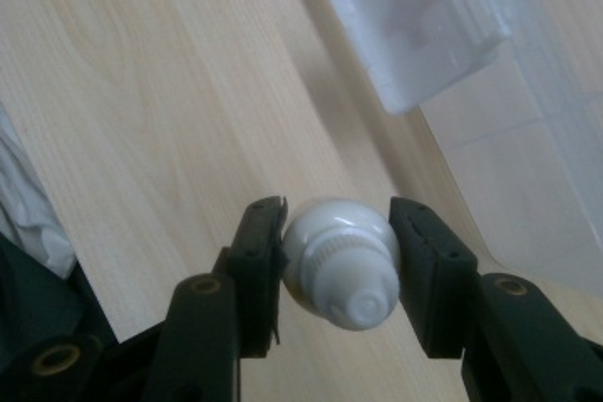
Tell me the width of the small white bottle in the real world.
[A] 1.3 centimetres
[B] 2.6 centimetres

B

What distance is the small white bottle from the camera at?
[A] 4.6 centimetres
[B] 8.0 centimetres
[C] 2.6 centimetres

B

